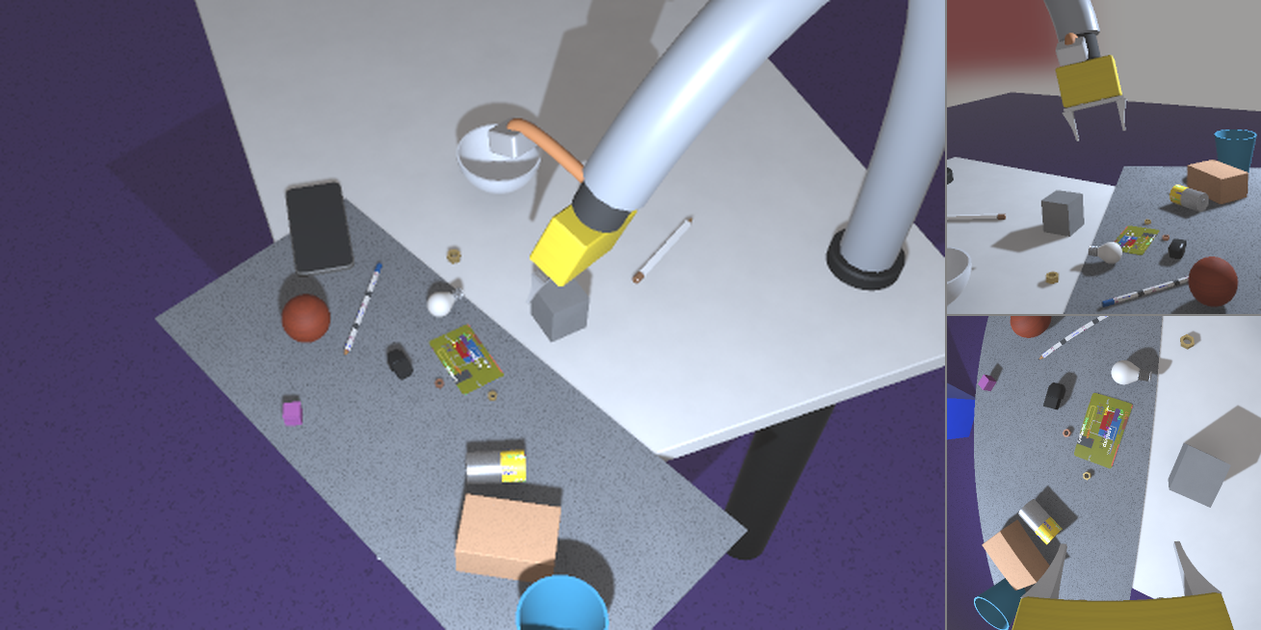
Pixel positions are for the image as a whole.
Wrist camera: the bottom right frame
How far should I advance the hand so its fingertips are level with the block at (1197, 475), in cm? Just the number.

8.2

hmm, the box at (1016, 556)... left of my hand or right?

left

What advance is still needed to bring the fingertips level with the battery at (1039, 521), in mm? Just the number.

123

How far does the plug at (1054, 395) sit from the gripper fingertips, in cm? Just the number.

20.5

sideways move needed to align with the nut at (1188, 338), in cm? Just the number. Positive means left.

-8.5

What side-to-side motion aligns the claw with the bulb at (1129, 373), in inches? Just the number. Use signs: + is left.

-0.5

